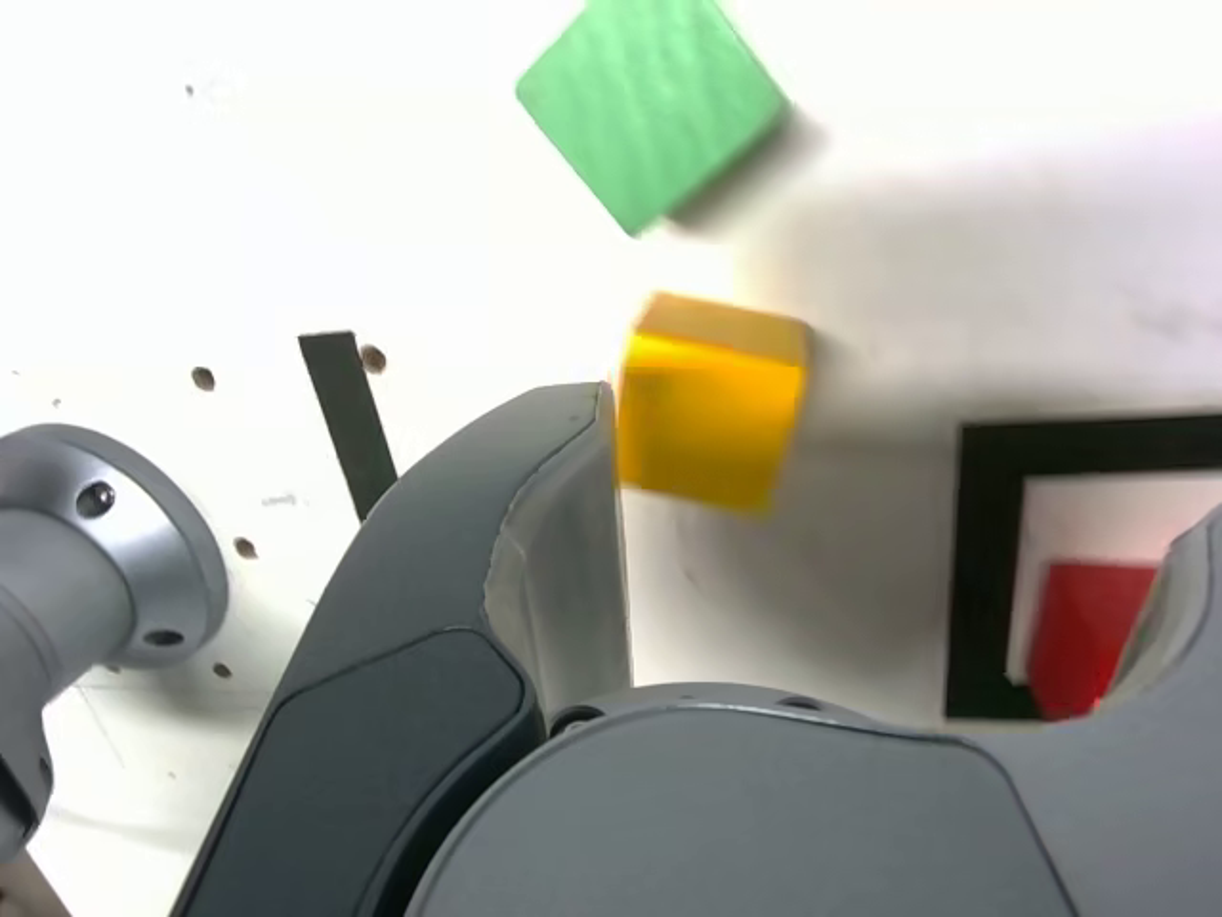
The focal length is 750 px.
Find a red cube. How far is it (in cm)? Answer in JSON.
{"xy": [1089, 633], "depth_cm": 18.3}
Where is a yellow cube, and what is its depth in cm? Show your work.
Position in the image: (711, 426)
Edges: (619, 382), (794, 421)
Apparent size = √((794 - 619)² + (421 - 382)²) = 179 px
True size ≈ 4.0 cm
Distance = focal length · true size / apparent size = 750 · 4.0 / 179 = 16.8 cm
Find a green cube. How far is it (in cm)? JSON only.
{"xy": [653, 106], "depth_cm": 14.4}
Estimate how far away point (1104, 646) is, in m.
0.177
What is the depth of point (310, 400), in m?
0.240
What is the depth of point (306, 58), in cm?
19.4
